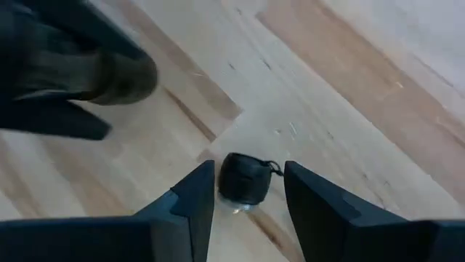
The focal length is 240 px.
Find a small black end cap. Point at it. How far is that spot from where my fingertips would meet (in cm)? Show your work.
Where the fingertips would meet: pixel (255, 171), depth: about 10.9 cm
Small black end cap: pixel (244, 178), depth: about 12.4 cm
Forward = object depth - fingertip depth = 12.4 - 10.9 = 1.5 cm
Right of the fingertips: about -0.4 cm
Down from the fingertips: about 0.6 cm
Distance = sqrt(forward^2 + right^2 + down^2) = sqrt(1.5^2 + (-0.4)^2 + 0.6^2) = 1.7 cm
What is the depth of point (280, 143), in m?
0.136
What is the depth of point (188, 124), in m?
0.148
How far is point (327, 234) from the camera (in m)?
0.066
